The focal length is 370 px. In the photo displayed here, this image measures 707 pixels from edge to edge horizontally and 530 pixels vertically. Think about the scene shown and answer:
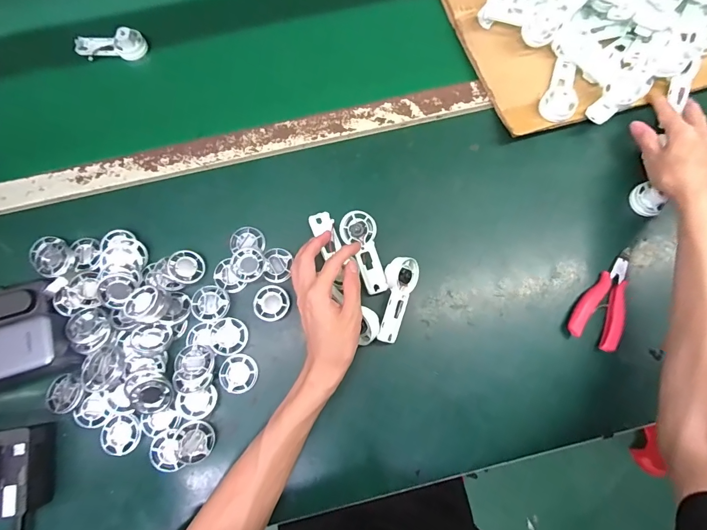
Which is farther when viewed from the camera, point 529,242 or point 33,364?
point 529,242

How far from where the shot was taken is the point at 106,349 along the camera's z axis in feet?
1.258

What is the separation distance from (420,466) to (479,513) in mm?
861

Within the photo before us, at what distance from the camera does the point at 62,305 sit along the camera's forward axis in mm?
397

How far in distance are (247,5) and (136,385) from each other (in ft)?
1.638

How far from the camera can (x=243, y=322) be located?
0.414 meters

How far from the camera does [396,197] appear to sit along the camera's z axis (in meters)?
0.445

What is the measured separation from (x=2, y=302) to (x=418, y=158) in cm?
48.5

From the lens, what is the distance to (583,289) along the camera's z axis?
422 mm

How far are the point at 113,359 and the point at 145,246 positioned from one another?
0.421 ft

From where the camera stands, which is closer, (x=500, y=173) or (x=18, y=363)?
(x=18, y=363)

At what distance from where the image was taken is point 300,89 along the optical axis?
56.7 cm

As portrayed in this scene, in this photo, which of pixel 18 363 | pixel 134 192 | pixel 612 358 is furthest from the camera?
pixel 134 192

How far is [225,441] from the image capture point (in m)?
0.388

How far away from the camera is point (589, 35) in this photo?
46.2cm

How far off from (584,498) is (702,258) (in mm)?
832

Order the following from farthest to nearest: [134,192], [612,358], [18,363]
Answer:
[134,192] > [612,358] > [18,363]

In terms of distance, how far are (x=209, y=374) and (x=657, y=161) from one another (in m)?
0.532

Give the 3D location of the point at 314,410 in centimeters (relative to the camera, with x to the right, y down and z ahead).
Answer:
(-3.7, 13.9, 35.7)

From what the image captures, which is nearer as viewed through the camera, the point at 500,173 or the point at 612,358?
the point at 612,358

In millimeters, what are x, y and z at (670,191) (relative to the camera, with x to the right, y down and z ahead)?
(326, -76, 385)

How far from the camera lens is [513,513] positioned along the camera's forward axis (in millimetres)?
1002

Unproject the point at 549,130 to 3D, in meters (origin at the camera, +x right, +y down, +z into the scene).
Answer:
(0.238, -0.164, 0.456)
